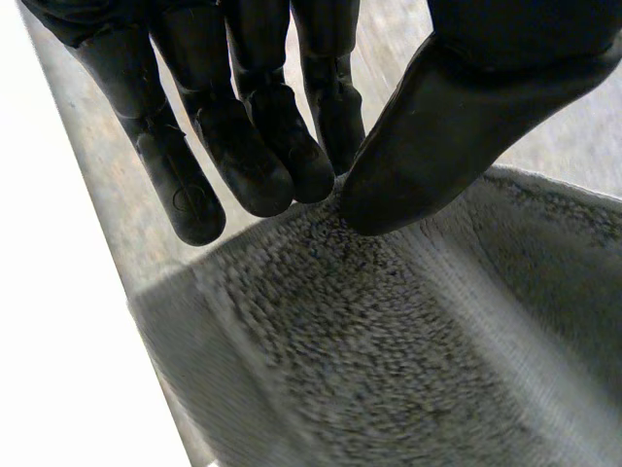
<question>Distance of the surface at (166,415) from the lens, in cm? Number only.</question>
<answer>64.6</answer>
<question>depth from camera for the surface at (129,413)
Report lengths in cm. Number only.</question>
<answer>57.4</answer>
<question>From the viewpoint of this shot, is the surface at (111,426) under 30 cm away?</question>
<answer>No</answer>
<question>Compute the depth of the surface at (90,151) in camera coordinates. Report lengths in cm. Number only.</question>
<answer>65.1</answer>
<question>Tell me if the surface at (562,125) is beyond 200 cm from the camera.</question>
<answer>No</answer>
